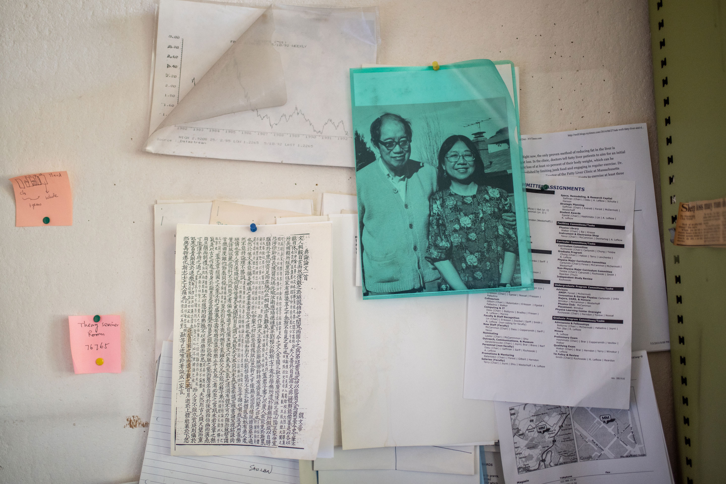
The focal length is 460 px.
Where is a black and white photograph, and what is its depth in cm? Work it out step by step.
Location: (436, 199)
Edges: (427, 104), (445, 292)
Size in pixels = sqrt((445 - 427)^2 + (292 - 104)^2) = 189 px
Physical size ≈ 24.1 cm
Distance = focal length * physical size / size in pixels = 460 * 24.1 / 189 = 58.7 cm
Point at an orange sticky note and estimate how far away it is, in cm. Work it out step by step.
Location: (43, 200)
Edges: (15, 200), (72, 200)
Size in pixels = 72 - 15 = 57 px
Physical size ≈ 7.5 cm
Distance = focal length * physical size / size in pixels = 460 * 7.5 / 57 = 60.5 cm
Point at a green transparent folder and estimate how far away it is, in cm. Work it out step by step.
Location: (453, 114)
Edges: (425, 68), (475, 292)
Size in pixels = sqrt((475 - 425)^2 + (292 - 68)^2) = 230 px
Physical size ≈ 29.7 cm
Distance = focal length * physical size / size in pixels = 460 * 29.7 / 230 = 59.4 cm
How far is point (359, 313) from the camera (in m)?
0.60
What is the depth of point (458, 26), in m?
0.61
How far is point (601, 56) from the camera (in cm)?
62.2
